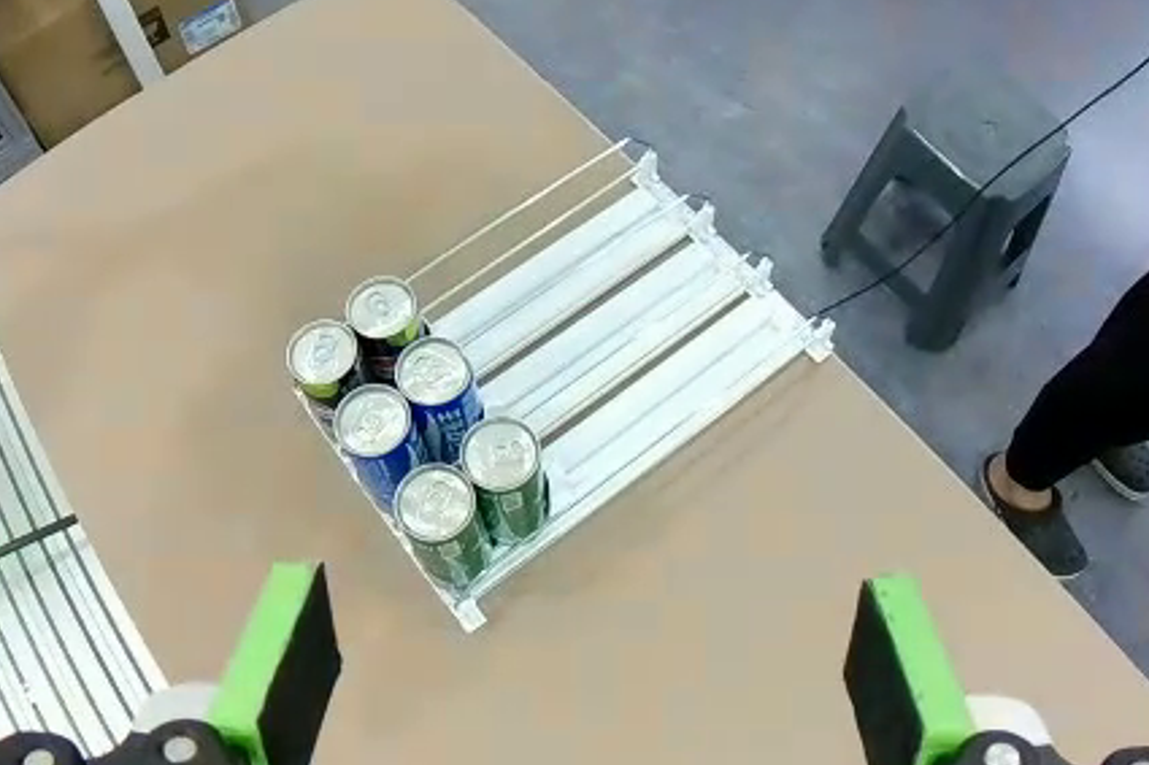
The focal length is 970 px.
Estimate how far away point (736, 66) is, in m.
2.155
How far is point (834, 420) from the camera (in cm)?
77.6
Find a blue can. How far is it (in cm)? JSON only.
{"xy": [374, 420], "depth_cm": 63.0}
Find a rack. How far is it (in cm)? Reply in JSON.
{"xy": [615, 331], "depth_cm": 81.7}
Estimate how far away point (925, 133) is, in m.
1.534
